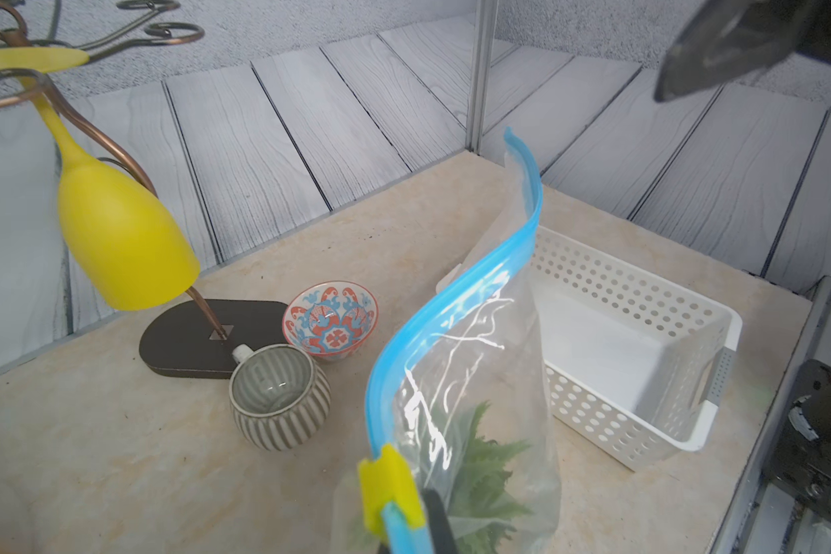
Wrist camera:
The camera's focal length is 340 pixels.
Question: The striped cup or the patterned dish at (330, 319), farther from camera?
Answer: the patterned dish

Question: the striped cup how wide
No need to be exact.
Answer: 100 mm

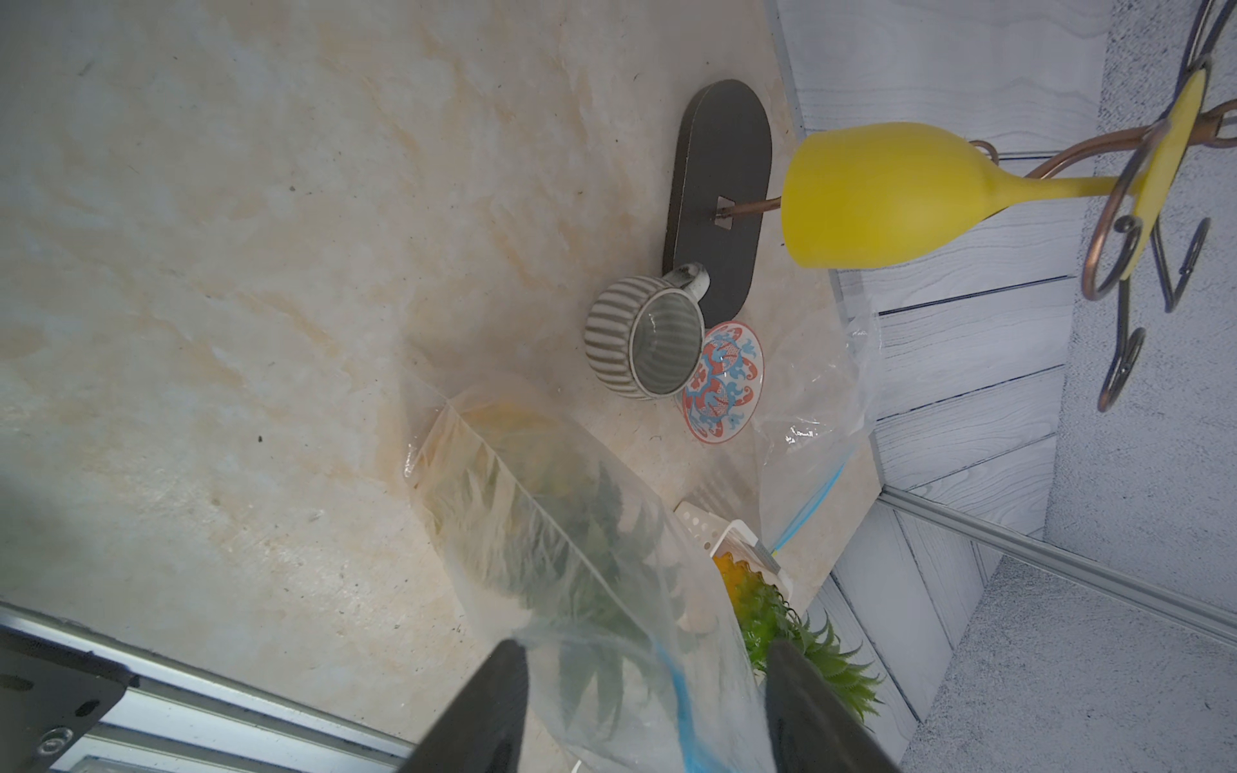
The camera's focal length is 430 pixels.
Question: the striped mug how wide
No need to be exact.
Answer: 105 mm

